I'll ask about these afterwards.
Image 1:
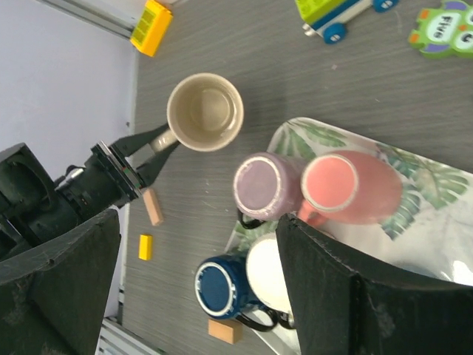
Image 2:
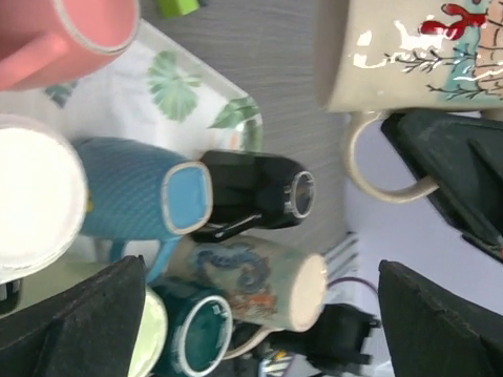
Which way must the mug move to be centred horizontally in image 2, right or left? left
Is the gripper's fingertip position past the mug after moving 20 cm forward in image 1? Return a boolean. true
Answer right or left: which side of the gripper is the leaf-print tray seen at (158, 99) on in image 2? left
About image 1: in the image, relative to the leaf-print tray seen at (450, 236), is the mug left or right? left
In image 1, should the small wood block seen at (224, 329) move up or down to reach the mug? up
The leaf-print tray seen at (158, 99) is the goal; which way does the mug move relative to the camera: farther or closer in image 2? farther
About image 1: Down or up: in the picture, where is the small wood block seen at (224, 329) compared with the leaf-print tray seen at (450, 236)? down
